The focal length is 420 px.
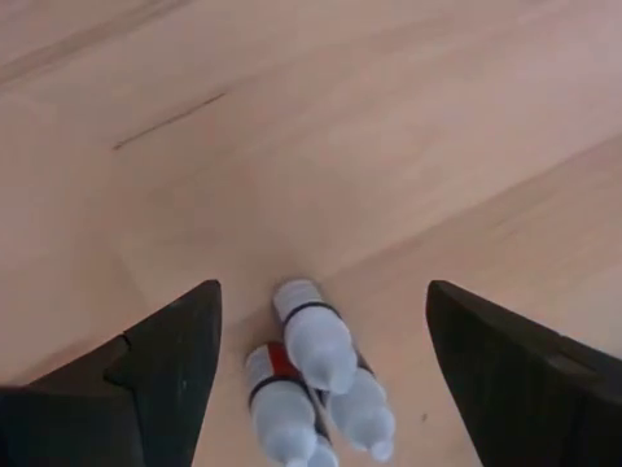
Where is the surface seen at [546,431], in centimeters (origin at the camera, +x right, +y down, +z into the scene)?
(3.5, 2.9, 6.4)

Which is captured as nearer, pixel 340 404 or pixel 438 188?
pixel 340 404

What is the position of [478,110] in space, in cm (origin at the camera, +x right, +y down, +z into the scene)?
(5.4, -4.0, 14.0)

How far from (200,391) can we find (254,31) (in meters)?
0.10

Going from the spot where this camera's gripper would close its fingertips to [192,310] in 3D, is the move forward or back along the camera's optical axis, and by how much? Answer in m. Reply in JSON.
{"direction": "back", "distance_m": 0.020}

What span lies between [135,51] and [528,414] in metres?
0.12

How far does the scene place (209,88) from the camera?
11.9 cm

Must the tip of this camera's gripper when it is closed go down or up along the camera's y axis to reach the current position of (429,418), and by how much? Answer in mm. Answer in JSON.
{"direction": "down", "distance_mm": 52}

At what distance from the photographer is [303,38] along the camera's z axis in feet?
0.40

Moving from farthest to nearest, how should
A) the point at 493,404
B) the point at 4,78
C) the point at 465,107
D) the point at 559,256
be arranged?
the point at 559,256 > the point at 465,107 > the point at 4,78 > the point at 493,404

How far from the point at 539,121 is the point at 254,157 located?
0.10m

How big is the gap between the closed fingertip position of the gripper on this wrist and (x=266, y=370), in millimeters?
32

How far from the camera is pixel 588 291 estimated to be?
0.17 m

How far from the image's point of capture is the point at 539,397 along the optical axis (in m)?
0.07

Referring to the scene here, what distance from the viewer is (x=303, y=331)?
0.11m

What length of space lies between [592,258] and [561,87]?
2.56 inches

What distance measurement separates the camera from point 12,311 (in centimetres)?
12.0

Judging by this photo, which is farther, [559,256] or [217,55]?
[559,256]

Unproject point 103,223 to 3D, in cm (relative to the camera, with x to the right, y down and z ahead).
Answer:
(-6.2, -0.3, 12.0)

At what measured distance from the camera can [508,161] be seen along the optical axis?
5.79 inches

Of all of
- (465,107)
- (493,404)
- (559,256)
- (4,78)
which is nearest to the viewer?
(493,404)

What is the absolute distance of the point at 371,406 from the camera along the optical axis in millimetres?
112

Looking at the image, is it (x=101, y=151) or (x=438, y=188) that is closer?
(x=101, y=151)

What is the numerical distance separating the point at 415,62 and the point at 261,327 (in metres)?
0.10

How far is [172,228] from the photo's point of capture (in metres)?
0.13

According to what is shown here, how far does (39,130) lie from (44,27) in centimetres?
2.7

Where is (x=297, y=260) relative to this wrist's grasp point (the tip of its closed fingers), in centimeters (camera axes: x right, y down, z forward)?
(-0.6, -1.0, 2.8)
